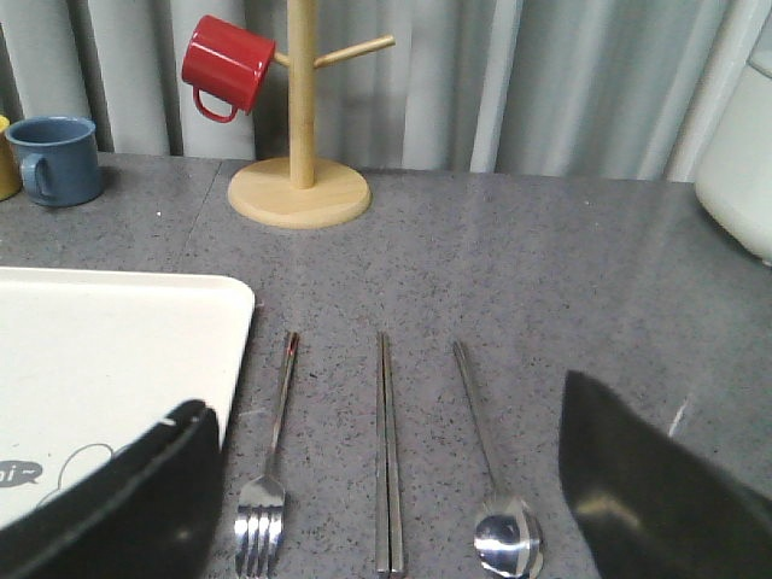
Rotating the image by a full turn, which half holds the fork near (258, 530), right or left?
Answer:
Left
Tapping the fork near (258, 530) on its left side as the camera sees it: will that move the fork near (258, 530) away from the spoon near (510, 543)?
Answer:
No
Would taping a card over the left half of the image leave the white plate near (105, 349) mostly uncovered?
Answer:
No
If the spoon near (510, 543) were removed, would the number of items to the right of the gripper, from the camera's view, go down?
Answer:
Yes
